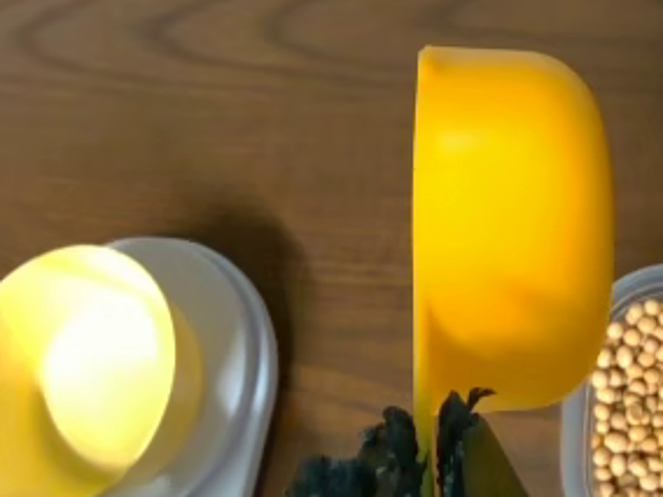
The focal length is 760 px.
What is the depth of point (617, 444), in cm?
27.3
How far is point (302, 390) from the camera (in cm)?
38.0
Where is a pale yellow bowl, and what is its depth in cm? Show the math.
Pixel: (73, 367)
Edge pixels: (15, 271), (108, 490)
Span in pixels = √((108 − 15)² + (490 − 271)²) = 238 px
Real span ≈ 11.0 cm
Depth = focal length × real span ÷ span in pixels = 760 × 11.0 ÷ 238 = 35.1 cm
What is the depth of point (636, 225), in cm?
36.8
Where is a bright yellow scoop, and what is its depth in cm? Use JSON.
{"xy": [514, 206], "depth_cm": 9.7}
